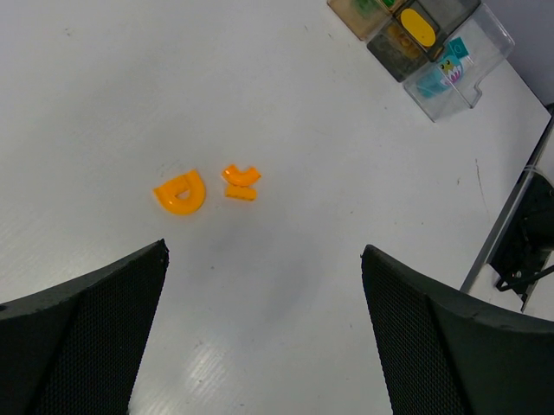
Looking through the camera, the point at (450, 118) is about 51.5 centimetres away.
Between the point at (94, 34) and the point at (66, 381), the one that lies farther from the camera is the point at (94, 34).
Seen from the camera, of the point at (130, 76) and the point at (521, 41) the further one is the point at (521, 41).
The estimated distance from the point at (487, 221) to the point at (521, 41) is 34.5 centimetres.
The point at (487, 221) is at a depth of 50.9 centimetres.
